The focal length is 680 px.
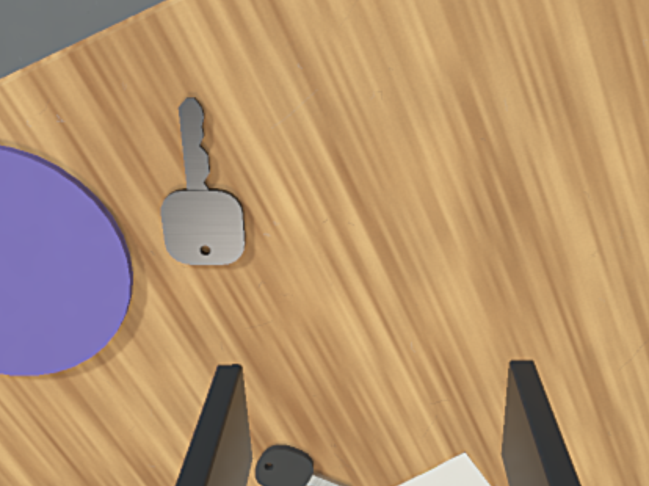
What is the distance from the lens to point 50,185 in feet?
0.764

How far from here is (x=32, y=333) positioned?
25.7 centimetres

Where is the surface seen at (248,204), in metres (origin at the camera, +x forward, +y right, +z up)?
(0.237, -0.026, 0.013)

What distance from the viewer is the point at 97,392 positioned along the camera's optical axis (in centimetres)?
27.3

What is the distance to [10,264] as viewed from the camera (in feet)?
0.807

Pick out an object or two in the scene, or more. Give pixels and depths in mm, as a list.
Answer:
- coaster (0, 259): 245 mm
- key (293, 474): 282 mm

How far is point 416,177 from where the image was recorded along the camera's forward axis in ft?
0.753

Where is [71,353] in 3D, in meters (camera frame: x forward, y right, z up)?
(0.261, -0.094, -0.041)

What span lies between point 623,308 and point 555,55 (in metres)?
0.100

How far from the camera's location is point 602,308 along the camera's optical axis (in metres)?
0.247

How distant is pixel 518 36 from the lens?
8.21 inches

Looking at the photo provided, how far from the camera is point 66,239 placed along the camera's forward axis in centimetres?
24.1
